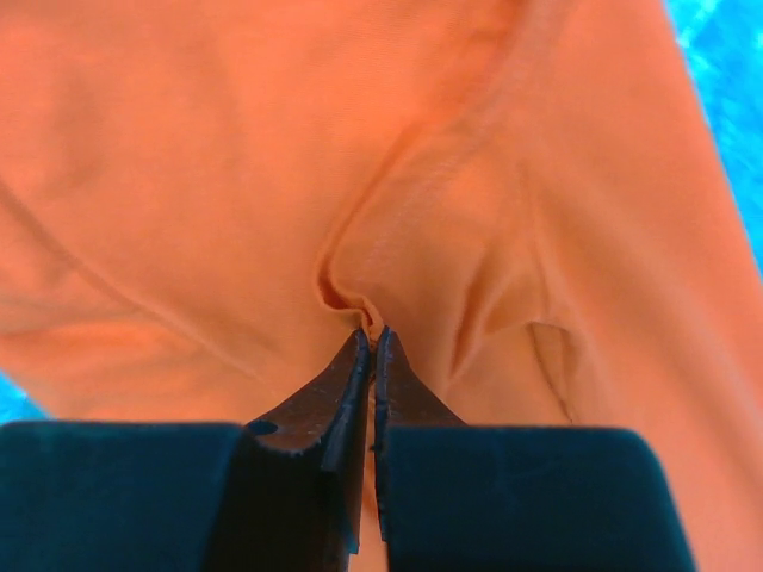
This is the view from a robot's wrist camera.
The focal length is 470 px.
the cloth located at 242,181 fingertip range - 6.3 cm
